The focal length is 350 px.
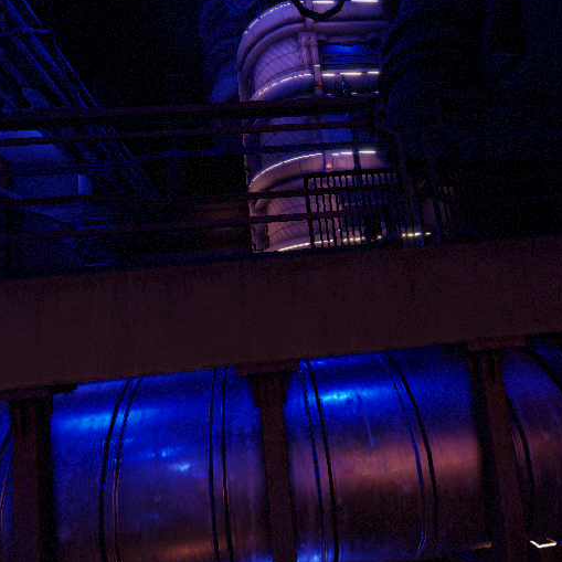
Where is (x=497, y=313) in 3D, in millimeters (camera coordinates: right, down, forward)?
(1440, 215, 2338)

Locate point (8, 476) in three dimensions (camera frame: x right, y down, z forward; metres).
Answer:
(-1.81, 1.30, 2.35)

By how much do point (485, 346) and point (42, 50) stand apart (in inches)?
747

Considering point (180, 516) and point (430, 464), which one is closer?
point (180, 516)

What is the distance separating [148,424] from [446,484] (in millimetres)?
2149

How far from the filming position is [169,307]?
222 cm

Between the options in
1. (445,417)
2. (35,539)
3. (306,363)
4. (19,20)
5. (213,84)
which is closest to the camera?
(35,539)

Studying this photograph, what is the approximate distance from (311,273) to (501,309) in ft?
4.24

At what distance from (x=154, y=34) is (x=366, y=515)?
67.5 meters

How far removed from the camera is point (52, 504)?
2253mm

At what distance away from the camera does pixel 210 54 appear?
3256 cm

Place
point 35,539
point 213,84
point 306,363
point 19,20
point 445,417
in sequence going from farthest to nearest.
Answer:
1. point 213,84
2. point 19,20
3. point 306,363
4. point 445,417
5. point 35,539

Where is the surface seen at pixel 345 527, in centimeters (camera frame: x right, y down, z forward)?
(44, 168, 239)

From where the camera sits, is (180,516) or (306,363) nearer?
(180,516)

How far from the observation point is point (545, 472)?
2492mm

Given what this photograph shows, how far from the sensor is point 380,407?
2625 millimetres

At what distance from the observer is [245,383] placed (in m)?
2.84

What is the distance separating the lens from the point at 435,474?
245cm

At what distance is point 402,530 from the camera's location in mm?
2438

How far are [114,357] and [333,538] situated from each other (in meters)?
1.91

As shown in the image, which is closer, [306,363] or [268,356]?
[268,356]

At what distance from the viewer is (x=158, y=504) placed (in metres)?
2.31

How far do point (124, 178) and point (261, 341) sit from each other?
25.2m
